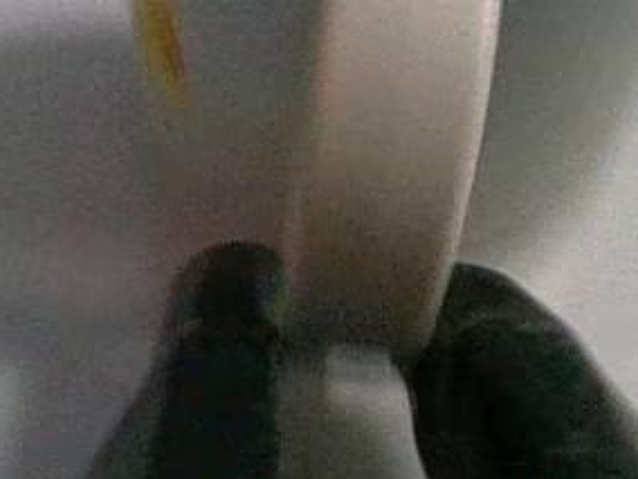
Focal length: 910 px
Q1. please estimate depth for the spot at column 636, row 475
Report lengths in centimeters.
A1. Roughly 6.4 centimeters

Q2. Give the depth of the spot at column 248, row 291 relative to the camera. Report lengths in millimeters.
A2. Roughly 81 millimeters

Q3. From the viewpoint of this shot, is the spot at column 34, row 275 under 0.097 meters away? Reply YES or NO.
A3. NO

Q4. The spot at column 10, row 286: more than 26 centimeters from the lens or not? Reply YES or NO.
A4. NO

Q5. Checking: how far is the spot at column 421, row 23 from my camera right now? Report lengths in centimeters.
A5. Roughly 6.7 centimeters

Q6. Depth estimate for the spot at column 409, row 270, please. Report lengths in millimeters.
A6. Roughly 76 millimeters

